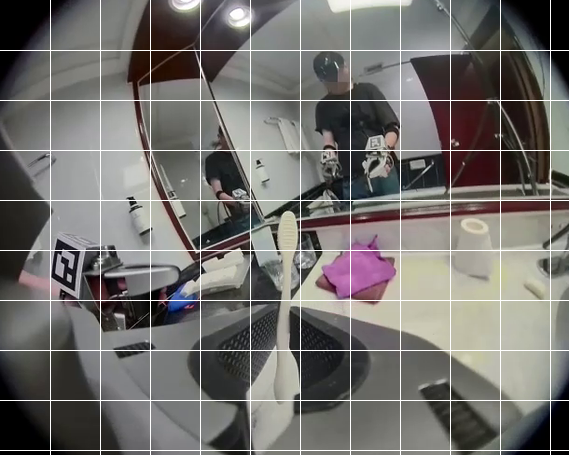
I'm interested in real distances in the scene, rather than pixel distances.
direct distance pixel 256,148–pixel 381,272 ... 110 centimeters
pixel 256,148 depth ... 99 centimeters
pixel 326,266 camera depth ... 36 centimeters
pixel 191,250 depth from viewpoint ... 60 centimeters
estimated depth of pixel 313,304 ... 29 centimeters
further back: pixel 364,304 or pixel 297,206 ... pixel 297,206
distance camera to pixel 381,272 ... 26 centimeters
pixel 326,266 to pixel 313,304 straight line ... 11 centimeters
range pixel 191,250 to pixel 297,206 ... 97 centimeters
